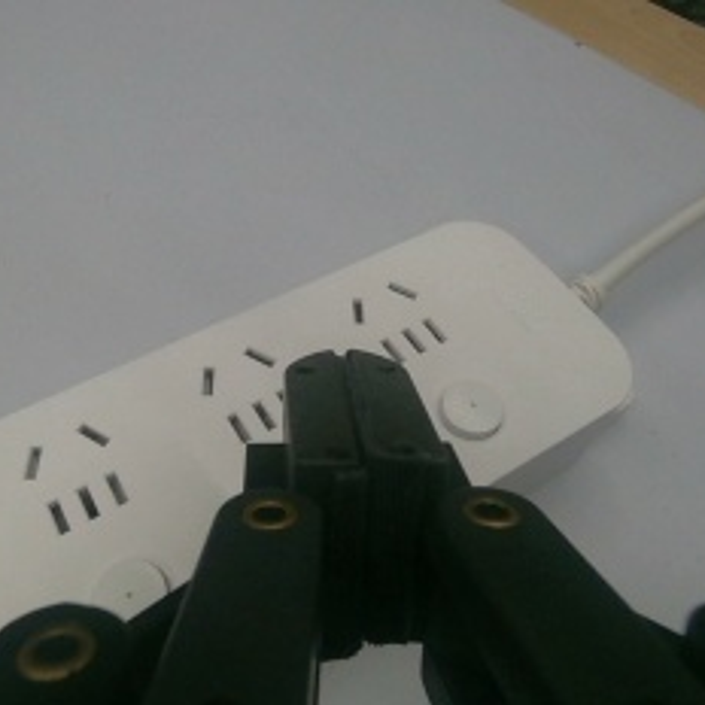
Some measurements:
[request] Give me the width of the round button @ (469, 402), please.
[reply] Looks like 1.4 centimetres.
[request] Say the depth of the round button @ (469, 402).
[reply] Looks like 14.9 centimetres.
